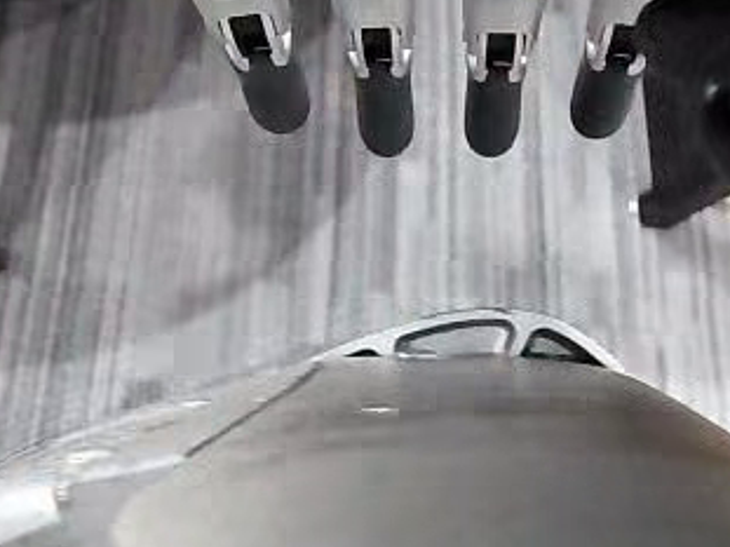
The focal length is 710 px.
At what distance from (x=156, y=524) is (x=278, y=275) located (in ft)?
1.76

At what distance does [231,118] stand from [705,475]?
648 millimetres

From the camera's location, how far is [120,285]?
0.65m

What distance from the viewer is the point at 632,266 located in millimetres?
707

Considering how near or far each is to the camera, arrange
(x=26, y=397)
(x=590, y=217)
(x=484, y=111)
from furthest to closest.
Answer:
(x=590, y=217), (x=26, y=397), (x=484, y=111)

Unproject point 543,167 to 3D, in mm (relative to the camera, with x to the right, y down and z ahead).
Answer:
(185, -109, 723)

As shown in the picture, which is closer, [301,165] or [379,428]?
[379,428]

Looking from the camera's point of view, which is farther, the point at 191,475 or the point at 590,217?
the point at 590,217

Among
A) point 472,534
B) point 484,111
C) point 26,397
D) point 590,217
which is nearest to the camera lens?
point 472,534

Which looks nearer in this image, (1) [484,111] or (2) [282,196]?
(1) [484,111]

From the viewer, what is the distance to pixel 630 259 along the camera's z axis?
0.71 metres

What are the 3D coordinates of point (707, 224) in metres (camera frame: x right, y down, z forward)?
(0.375, -0.055, 0.739)

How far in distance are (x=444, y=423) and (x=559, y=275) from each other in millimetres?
577

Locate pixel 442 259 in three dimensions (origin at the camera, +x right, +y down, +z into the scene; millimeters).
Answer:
(76, -13, 679)

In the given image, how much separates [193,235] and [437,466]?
0.57 m

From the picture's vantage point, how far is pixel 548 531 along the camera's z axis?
101mm

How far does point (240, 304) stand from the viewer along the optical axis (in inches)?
25.75

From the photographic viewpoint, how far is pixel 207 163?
68.9 centimetres

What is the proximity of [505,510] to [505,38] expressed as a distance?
108 mm

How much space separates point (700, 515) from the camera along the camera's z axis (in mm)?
97

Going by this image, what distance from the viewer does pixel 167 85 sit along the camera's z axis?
27.88 inches

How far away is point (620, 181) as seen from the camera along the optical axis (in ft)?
2.40

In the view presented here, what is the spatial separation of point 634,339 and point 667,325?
1.68 inches
